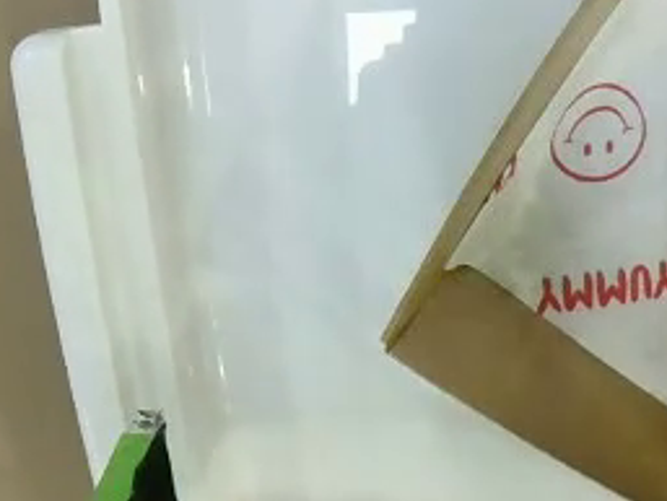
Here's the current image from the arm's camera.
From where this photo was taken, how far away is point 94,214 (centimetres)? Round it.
15
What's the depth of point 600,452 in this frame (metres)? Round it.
0.16
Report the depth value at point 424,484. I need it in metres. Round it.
0.18
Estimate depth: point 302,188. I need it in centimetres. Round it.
17
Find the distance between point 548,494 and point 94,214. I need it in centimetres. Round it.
10
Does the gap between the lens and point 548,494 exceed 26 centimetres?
No
